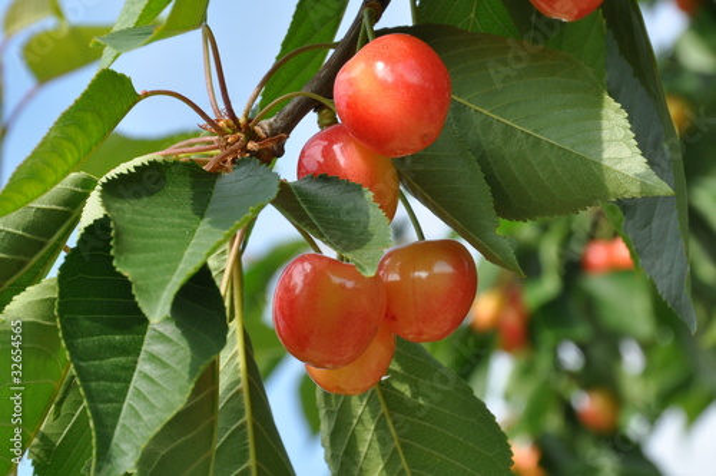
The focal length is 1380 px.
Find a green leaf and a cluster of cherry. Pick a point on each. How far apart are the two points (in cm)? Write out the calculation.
Green leaf: pixel (540, 126), depth ~ 27.3 cm
Cluster of cherry: pixel (408, 273), depth ~ 27.4 cm
Gap across the image ~ 3.9 cm
Depth gap = 27.4 - 27.3 = 0.1 cm
Total distance = sqrt(gap across the image**2 + depth gap**2) = sqrt(3.9**2 + 0.1**2) = 3.9 cm
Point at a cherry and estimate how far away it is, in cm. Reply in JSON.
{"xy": [394, 95], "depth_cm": 25.2}
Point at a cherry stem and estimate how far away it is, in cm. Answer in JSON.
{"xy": [221, 75], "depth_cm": 28.7}
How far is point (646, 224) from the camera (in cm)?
30.1
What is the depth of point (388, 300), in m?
0.275
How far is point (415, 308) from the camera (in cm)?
27.1
